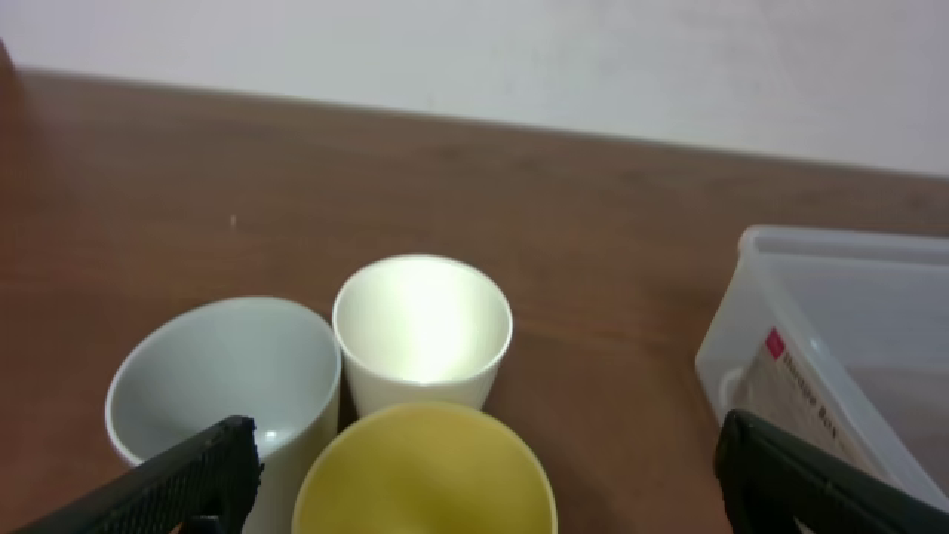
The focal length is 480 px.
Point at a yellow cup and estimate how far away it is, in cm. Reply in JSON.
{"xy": [426, 469], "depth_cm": 18.4}
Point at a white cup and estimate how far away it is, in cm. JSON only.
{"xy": [242, 356], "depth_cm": 21.3}
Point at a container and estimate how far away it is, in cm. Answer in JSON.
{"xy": [838, 294], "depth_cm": 28.2}
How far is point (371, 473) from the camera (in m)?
0.174
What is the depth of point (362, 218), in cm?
39.7
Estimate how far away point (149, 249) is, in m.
0.340
